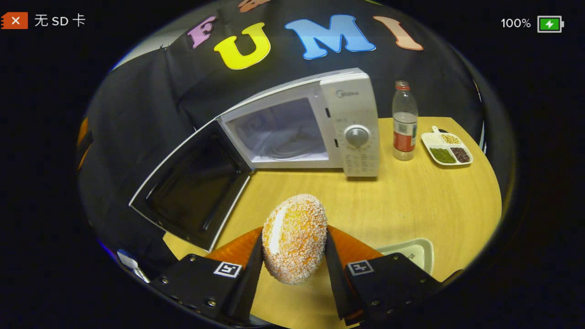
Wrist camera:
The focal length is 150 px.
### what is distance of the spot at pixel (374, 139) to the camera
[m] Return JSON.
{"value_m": 0.225}

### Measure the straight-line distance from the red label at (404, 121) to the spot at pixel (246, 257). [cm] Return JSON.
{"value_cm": 36.0}

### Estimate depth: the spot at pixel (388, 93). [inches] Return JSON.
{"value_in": 17.9}

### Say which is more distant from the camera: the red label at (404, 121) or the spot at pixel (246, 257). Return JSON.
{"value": "red label at (404, 121)"}

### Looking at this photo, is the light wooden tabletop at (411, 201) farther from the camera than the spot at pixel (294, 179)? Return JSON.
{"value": false}

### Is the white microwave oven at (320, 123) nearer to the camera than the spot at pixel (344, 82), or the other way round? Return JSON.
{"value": "spot at pixel (344, 82)"}

